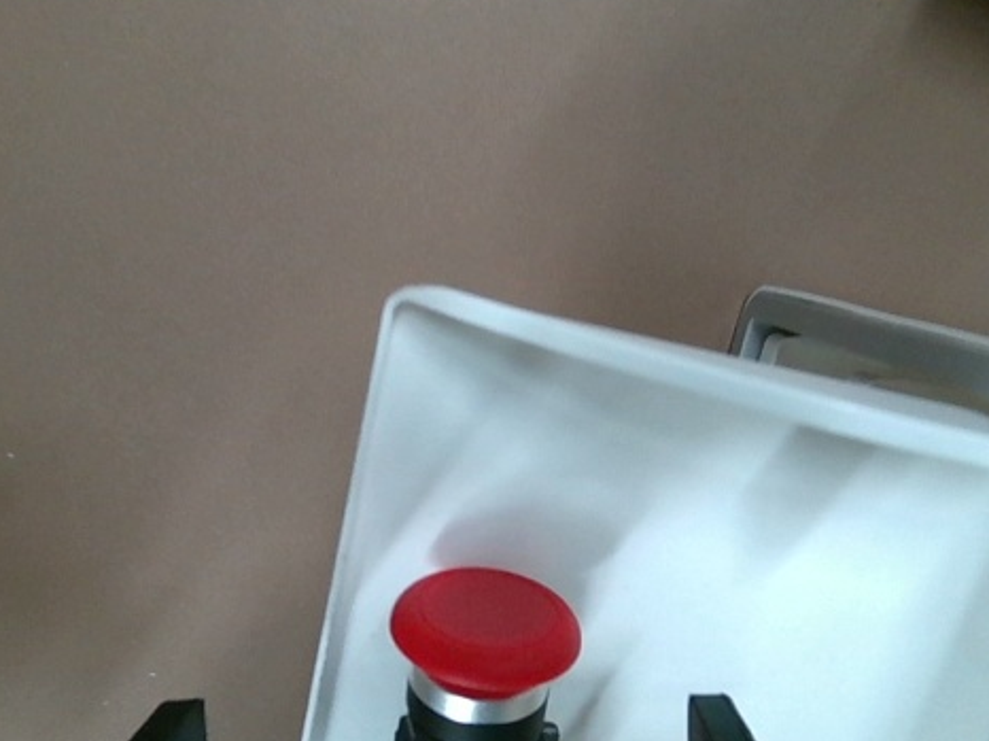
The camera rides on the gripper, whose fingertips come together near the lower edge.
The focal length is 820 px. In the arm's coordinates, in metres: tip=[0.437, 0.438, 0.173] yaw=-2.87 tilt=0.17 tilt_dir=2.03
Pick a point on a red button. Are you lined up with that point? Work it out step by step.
Red button: pixel (487, 629)
Spot straight below the gripper: (447, 710)
Error right in the picture ≈ 0.008 m
Error up in the picture ≈ 0.014 m
Picture right, in the arm's axes = (cos(yaw), sin(yaw)) = (cos(-2.87), sin(-2.87)) = (-0.963, -0.268)
Picture up, in the arm's axes = (-sin(yaw), cos(yaw)) = (0.268, -0.963)
Move = error right × picture right + error up × picture up = 0.008 × (-0.963, -0.268) + 0.014 × (0.268, -0.963) = (-0.004, -0.016) m
Goal = tip + move = (0.437, 0.438) + (-0.004, -0.016) = (0.433, 0.422) m
Distance to move = √((-0.004)² + (-0.016)²) = 0.016 m
Lined up (within 0.02 m)? 0.016 < 0.02, so yes
